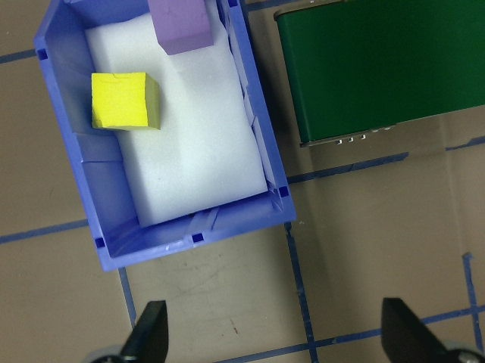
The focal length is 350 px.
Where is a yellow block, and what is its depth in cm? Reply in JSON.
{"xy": [125, 101], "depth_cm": 38.1}
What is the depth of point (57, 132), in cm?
48.0
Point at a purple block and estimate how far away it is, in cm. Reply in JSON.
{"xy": [180, 26], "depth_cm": 38.0}
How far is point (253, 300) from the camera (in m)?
0.498
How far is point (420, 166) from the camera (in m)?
0.485
